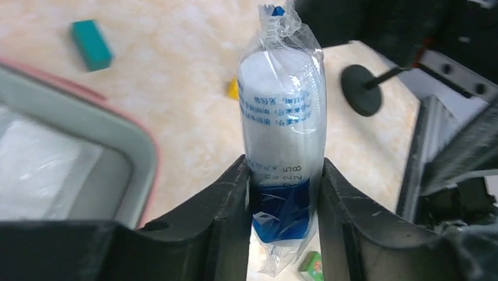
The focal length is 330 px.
the teal block located at [85, 33] from gripper fingertips (meters): 0.329
